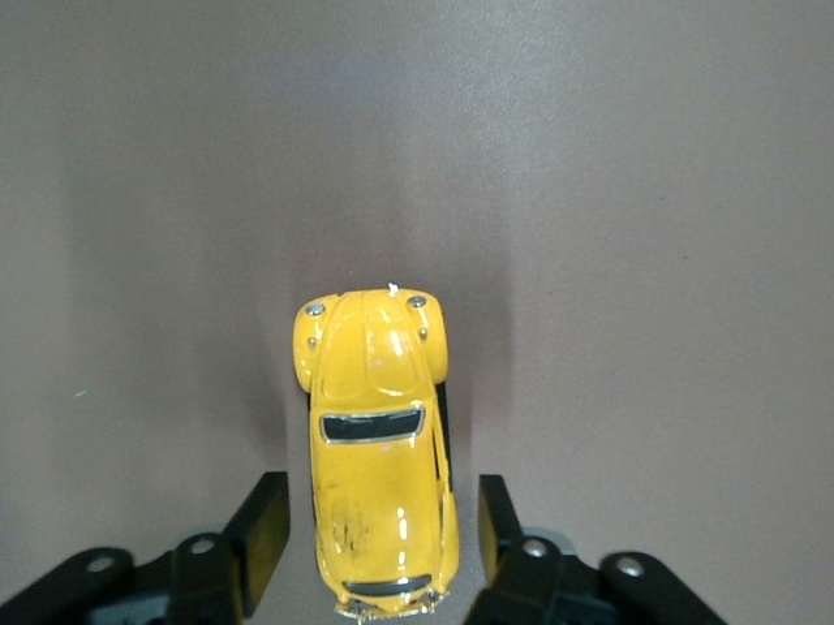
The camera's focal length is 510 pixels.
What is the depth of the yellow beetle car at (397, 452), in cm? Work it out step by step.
Actual size ~ 3.9 cm
Edge pixels: (310, 462), (447, 447)
Apparent size = sqrt((447 - 310)**2 + (462 - 447)**2) = 138 px
Distance = focal length * actual size / apparent size = 510 * 3.9 / 138 = 14.4 cm
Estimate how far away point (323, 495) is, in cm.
14.0
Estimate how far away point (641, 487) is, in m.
0.181
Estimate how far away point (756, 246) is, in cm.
17.6
